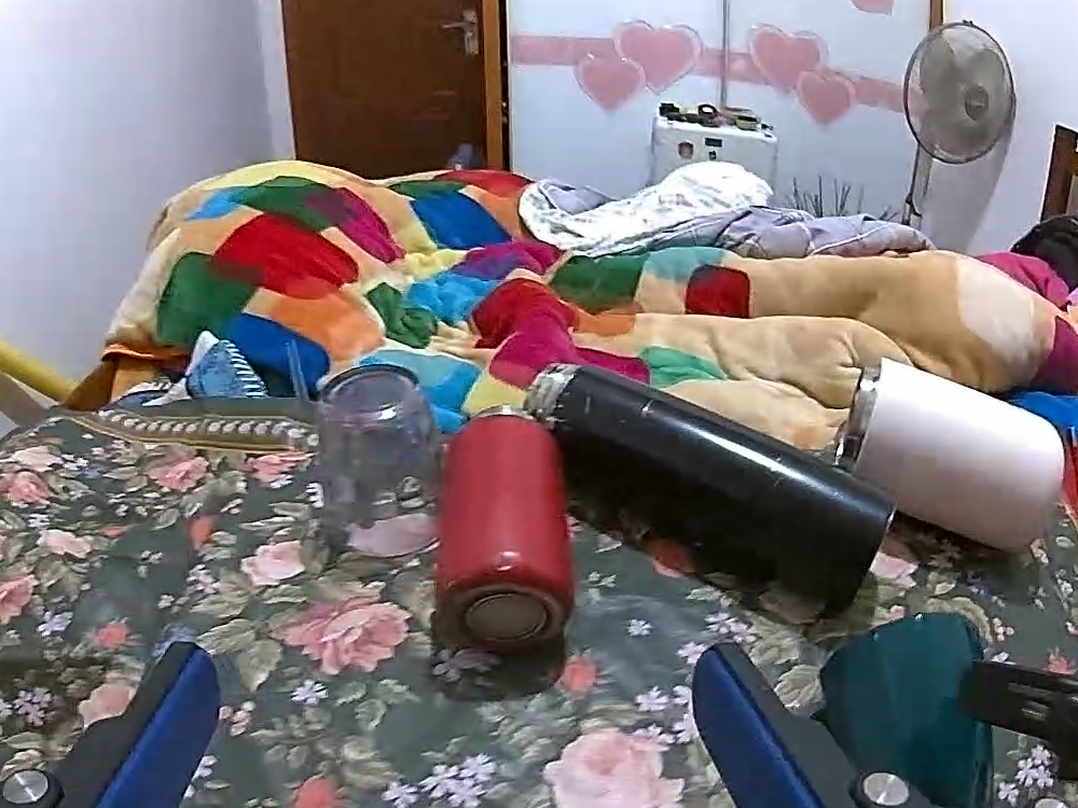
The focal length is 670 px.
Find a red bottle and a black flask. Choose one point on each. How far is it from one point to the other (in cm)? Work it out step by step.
Red bottle: at (505, 524), depth: about 27.9 cm
Black flask: at (715, 481), depth: about 30.1 cm
Offset across the image: about 10.5 cm
Depth offset = 30.1 - 27.9 = 2.2 cm
Straight-line distance = sqrt(offset across the image^2 + depth offset^2) = sqrt(10.5^2 + 2.2^2) = 10.7 cm
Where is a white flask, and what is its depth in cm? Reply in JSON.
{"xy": [957, 454], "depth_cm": 28.2}
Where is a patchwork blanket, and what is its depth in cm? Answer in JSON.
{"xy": [456, 265], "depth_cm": 90.9}
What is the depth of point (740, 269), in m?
0.75
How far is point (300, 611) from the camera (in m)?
0.32
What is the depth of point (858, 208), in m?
1.84
